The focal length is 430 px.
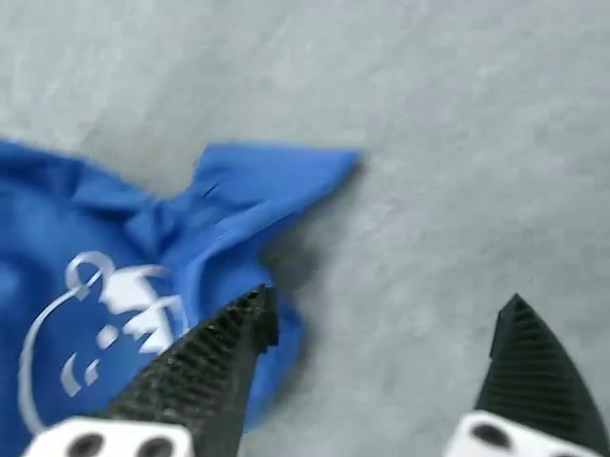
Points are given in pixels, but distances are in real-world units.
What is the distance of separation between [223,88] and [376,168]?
11.4 cm

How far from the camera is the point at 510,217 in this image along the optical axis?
0.865ft

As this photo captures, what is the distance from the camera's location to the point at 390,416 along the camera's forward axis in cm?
25.7

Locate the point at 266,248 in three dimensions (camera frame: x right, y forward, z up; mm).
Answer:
(-21, 274, -16)

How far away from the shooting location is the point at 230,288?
9.23 inches

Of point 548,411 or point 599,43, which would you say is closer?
point 548,411

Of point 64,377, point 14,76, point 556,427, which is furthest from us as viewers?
point 14,76

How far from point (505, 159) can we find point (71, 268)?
0.877ft

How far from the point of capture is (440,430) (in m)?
0.253

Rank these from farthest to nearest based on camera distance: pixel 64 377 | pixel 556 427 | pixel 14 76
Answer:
1. pixel 14 76
2. pixel 64 377
3. pixel 556 427

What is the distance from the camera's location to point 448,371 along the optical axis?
10.12 inches

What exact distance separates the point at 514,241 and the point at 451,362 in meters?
0.082

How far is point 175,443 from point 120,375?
0.201 metres

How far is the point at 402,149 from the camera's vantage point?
0.273 metres

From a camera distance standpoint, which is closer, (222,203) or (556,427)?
(556,427)

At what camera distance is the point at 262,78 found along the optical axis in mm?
286

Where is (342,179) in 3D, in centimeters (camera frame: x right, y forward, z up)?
(2.7, 27.2, 2.8)

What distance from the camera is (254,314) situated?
0.118 meters

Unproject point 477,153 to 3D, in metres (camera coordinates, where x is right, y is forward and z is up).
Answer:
(0.110, 0.269, 0.043)

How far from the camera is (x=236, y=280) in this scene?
237 mm

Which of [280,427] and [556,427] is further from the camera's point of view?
[280,427]

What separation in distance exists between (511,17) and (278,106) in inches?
6.25

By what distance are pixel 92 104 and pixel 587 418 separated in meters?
0.315
